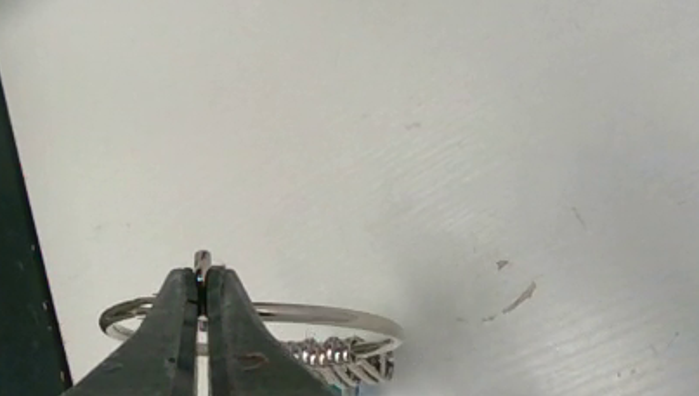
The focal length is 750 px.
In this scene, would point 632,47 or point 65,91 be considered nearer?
point 632,47

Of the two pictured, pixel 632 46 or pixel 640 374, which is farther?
pixel 632 46

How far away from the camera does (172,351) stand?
96 mm

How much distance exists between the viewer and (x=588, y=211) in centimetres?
33.1

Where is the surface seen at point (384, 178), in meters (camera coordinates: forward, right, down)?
(0.367, 0.015, -0.009)

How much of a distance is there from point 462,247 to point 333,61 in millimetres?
119

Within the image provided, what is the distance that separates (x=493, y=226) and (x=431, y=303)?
43 mm

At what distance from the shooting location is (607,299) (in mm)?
320

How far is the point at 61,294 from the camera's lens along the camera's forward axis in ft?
1.367

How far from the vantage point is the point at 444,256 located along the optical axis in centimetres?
34.6

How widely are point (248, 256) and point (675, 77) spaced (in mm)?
204

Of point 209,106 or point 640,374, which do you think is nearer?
point 640,374

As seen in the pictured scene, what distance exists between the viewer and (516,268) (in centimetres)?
33.5

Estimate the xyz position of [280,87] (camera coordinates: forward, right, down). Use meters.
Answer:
(0.401, -0.038, -0.059)

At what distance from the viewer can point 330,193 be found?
37.5 centimetres

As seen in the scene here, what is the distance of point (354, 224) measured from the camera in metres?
0.365

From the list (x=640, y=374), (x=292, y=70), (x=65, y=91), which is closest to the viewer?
(x=640, y=374)

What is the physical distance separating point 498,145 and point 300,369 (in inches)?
10.65

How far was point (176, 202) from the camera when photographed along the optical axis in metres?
0.406

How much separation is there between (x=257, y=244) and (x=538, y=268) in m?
0.134

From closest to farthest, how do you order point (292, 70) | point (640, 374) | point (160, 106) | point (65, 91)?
point (640, 374) → point (292, 70) → point (160, 106) → point (65, 91)

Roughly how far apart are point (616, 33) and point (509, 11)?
1.88 inches

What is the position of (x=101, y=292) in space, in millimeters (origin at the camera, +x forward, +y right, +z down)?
(407, -140, 54)
